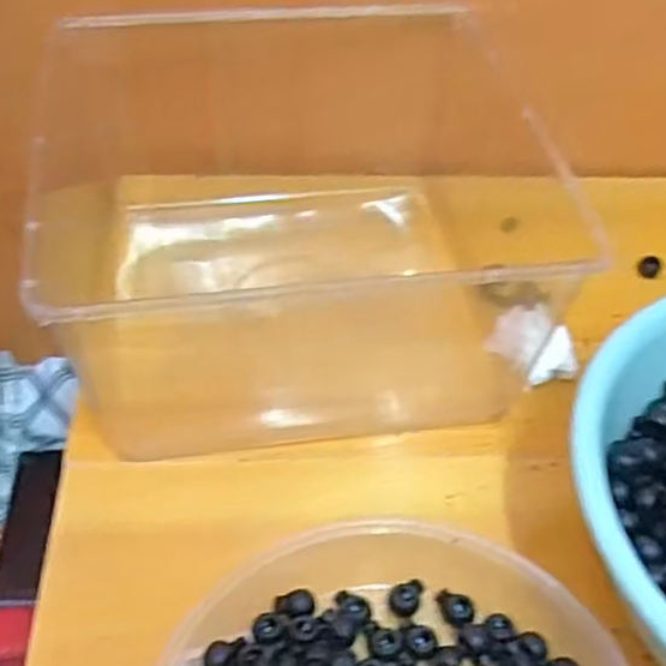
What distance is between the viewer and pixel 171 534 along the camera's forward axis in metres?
0.493

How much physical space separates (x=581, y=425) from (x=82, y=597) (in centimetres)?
27.2

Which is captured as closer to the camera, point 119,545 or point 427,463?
point 119,545

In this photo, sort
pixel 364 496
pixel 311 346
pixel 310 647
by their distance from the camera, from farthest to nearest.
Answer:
pixel 311 346
pixel 364 496
pixel 310 647

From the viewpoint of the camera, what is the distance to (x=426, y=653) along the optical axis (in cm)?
44.0

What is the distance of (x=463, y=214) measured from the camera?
704 millimetres

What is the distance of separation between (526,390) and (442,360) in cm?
6.6

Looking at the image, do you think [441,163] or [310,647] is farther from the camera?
[441,163]

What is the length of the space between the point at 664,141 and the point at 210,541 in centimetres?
49.1

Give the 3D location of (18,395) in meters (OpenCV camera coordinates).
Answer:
(-0.307, 0.061, 0.868)

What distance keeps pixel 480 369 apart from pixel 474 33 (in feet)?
0.849

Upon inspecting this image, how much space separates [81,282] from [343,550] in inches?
10.56

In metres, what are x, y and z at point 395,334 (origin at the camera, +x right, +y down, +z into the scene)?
(0.044, 0.001, 0.623)

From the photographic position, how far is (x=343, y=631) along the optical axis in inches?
17.31

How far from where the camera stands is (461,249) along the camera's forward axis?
2.214 ft

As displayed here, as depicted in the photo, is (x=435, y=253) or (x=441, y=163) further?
(x=441, y=163)

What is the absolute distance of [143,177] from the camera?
729 mm

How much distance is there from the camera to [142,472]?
0.507 meters

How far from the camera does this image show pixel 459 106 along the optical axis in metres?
0.719

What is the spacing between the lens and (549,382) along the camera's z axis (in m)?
0.581

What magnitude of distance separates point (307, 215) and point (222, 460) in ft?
0.862

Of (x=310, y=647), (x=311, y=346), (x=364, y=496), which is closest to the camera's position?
(x=310, y=647)

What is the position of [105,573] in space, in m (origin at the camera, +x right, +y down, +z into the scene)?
(-0.121, 0.128, 0.468)
